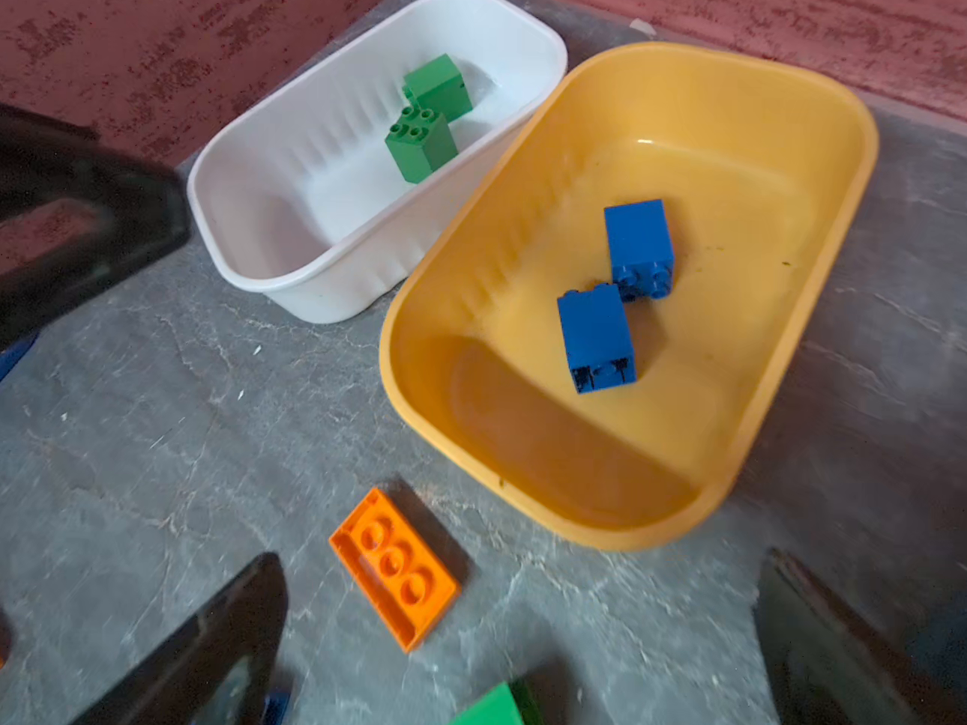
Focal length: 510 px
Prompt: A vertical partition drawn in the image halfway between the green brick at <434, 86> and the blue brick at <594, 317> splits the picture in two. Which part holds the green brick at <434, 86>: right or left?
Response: left

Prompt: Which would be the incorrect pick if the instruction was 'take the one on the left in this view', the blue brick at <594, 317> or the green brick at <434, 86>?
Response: the blue brick

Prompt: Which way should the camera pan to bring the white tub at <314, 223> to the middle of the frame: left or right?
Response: left

